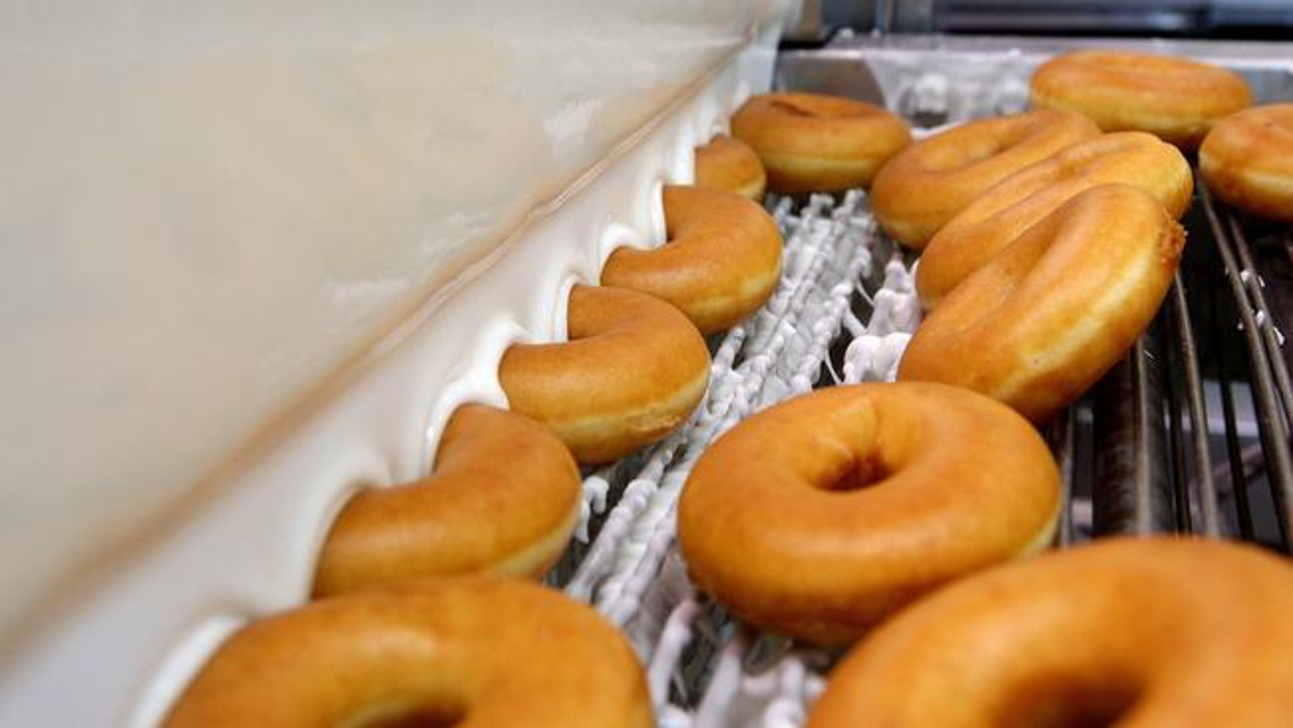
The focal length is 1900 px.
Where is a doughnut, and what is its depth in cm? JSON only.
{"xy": [862, 504], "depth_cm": 43.3}
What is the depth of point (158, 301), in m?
0.395
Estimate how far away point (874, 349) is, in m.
0.564
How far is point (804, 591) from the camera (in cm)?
42.7
